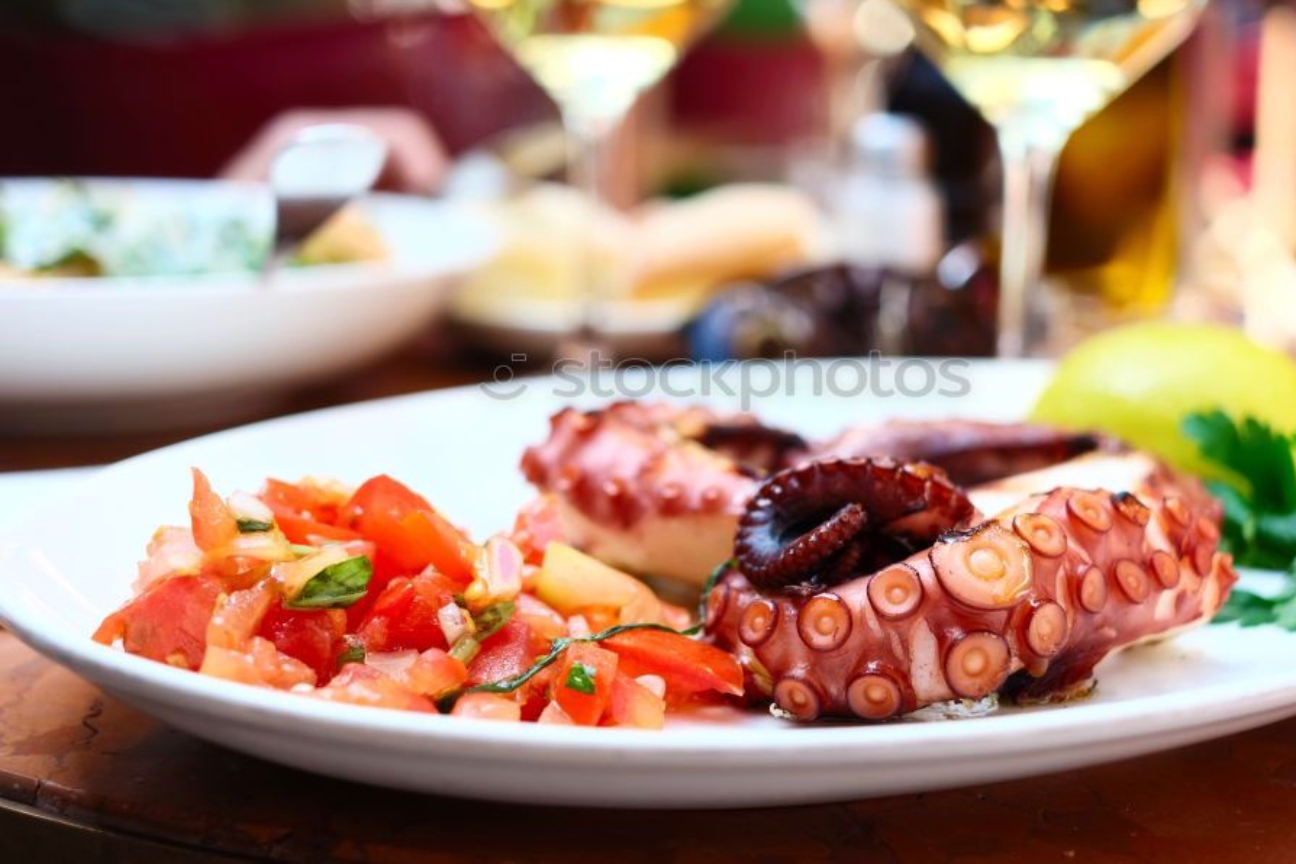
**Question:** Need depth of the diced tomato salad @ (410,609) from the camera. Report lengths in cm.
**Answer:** 42.0 cm

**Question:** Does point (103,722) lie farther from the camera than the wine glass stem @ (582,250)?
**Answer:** Nope

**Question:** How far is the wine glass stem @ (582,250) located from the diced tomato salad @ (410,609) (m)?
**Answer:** 0.360 m

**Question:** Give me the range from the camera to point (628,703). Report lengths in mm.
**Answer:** 404 mm

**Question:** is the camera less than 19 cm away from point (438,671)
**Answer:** Nope

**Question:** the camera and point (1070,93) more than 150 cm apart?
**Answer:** Nope

